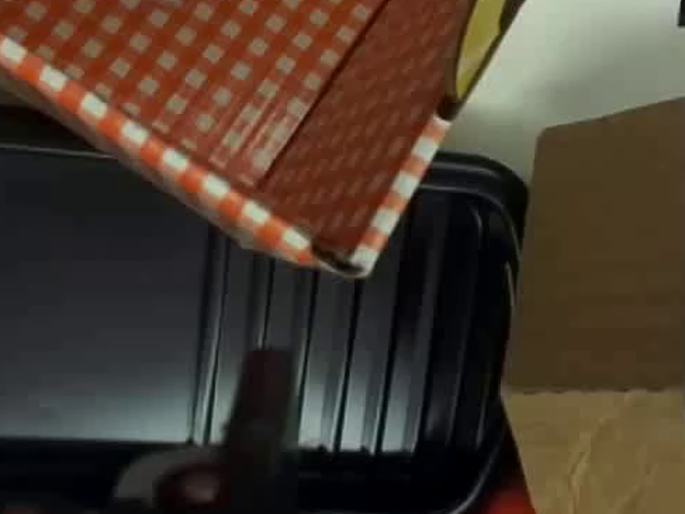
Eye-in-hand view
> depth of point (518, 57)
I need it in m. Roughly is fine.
It's about 0.39m away.
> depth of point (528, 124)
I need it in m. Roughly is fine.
It's about 0.39m away.
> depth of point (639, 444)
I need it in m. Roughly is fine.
It's about 0.31m away.
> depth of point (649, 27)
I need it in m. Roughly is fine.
It's about 0.39m away.
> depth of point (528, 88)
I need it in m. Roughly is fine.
It's about 0.39m away.
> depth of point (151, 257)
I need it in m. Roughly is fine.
It's about 0.38m away.
